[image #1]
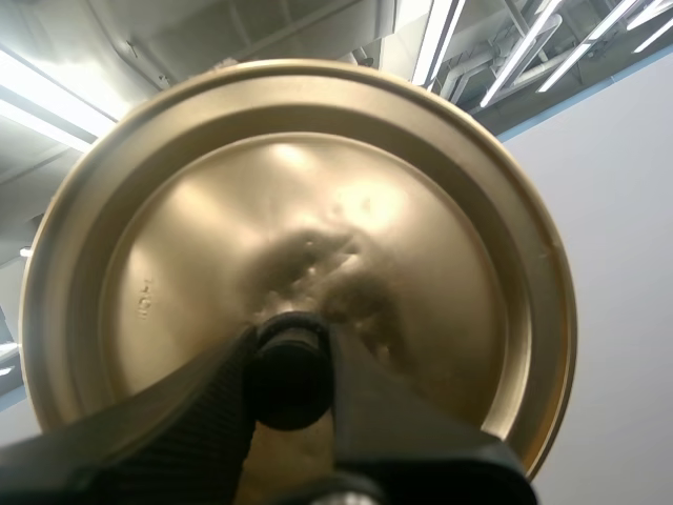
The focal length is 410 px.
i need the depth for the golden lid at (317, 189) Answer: approximately 14.3 cm
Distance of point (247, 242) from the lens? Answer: approximately 14.2 cm
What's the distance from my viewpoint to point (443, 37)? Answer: approximately 230.4 cm
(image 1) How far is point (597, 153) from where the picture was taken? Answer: approximately 48.5 cm
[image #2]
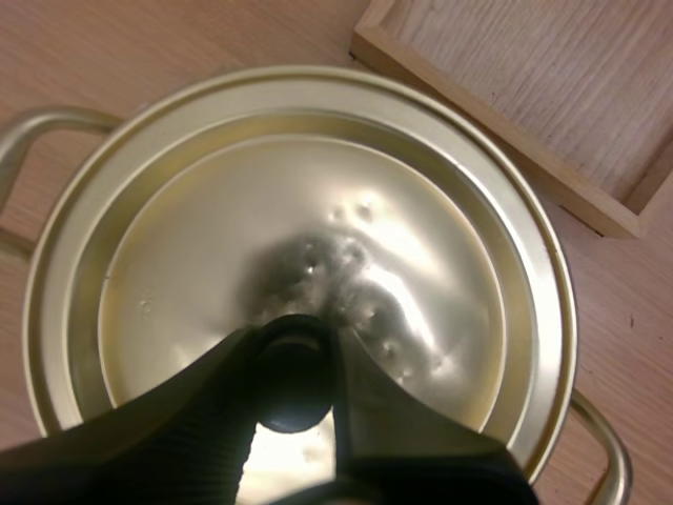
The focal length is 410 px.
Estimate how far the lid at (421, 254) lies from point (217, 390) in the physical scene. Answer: approximately 7.6 cm
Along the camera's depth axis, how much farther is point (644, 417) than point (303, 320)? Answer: approximately 9.5 cm
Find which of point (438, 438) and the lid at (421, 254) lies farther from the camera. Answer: the lid at (421, 254)
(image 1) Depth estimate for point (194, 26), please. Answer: approximately 162.8 cm
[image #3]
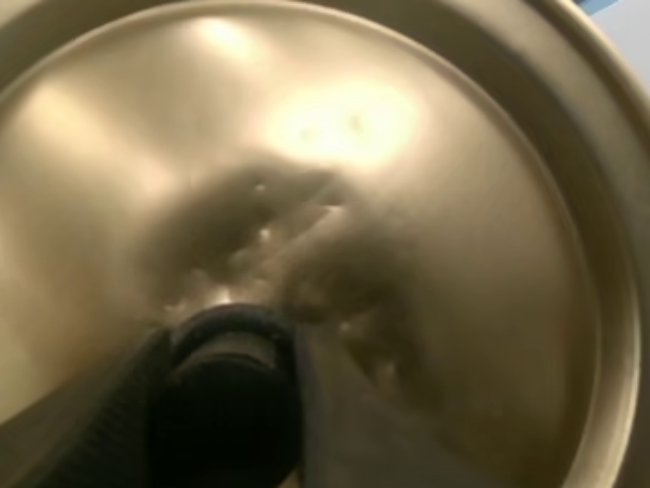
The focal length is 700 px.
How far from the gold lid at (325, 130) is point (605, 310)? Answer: approximately 6.5 cm
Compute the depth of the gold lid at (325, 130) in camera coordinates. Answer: approximately 13.2 cm
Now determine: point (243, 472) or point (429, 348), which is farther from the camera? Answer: point (429, 348)
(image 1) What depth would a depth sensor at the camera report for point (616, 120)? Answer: approximately 48.6 cm
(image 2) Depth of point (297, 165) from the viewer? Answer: approximately 13.2 cm
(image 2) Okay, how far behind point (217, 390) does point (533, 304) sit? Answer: approximately 4.0 cm
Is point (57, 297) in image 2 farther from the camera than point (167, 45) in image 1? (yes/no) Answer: no
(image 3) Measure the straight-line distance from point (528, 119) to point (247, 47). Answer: approximately 5.4 cm
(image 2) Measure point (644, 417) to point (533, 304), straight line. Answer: approximately 15.5 cm
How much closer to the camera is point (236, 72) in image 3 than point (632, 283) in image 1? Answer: 35.0 cm
